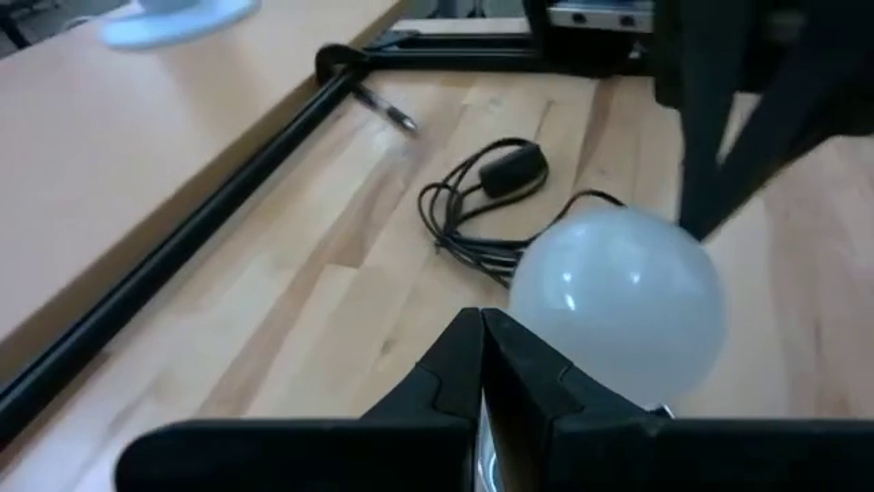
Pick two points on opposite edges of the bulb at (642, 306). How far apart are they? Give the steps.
True span ≈ 6.0 cm
Opposite edges: (544, 233), (714, 361)
Span in the image = sqrt((714 - 544)^2 + (361 - 233)^2) = 213 px
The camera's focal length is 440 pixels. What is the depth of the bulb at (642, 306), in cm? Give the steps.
Distance from the camera = focal length * true span / span in the image = 440 * 6.0 / 213 = 12.4 cm
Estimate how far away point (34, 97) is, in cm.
66.2
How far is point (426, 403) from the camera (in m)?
0.061
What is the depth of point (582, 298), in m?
0.116
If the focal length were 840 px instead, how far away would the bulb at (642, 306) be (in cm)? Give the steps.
Distance from the camera = focal length * true span / span in the image = 840 * 6.0 / 213 = 23.7 cm
